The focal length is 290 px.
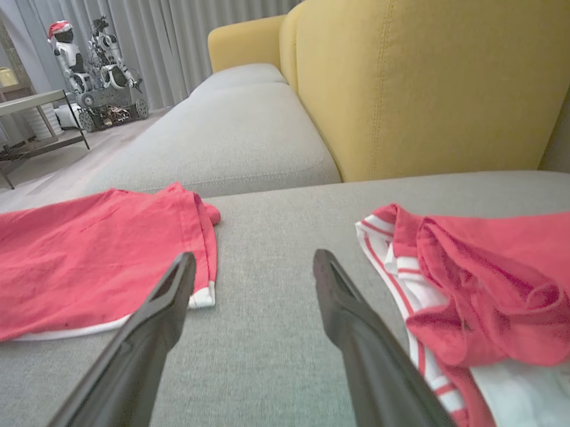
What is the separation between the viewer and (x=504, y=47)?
1.382ft

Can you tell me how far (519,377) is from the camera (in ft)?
0.479

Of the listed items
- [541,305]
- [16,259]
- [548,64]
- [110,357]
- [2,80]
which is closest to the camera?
[110,357]

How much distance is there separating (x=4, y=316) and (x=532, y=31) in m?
0.659

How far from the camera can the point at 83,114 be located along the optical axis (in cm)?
276.2

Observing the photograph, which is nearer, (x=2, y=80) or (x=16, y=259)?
(x=16, y=259)

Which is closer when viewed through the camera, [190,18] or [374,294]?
[374,294]

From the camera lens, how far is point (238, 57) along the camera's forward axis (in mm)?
2561

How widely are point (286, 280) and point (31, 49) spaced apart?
13.889 ft

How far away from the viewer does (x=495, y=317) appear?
0.511 ft

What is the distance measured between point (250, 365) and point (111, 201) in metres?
0.231

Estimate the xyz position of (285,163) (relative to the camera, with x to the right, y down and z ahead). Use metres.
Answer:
(-0.001, -0.095, 0.573)

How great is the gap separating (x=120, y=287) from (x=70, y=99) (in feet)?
12.267

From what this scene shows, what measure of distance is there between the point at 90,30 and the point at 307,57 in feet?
10.870

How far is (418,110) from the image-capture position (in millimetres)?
458

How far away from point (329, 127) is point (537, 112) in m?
0.366

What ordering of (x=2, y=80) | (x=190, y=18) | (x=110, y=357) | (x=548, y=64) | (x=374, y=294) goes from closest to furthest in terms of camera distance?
(x=110, y=357) < (x=374, y=294) < (x=548, y=64) < (x=2, y=80) < (x=190, y=18)

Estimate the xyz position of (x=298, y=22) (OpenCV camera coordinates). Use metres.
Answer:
(0.050, -0.766, 1.243)

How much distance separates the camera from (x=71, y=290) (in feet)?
0.727

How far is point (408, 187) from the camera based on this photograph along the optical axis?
375 millimetres

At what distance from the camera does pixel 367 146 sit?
0.516m

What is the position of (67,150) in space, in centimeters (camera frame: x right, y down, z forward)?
(-183.9, -54.5, 231.1)

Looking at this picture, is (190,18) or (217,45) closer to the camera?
(217,45)
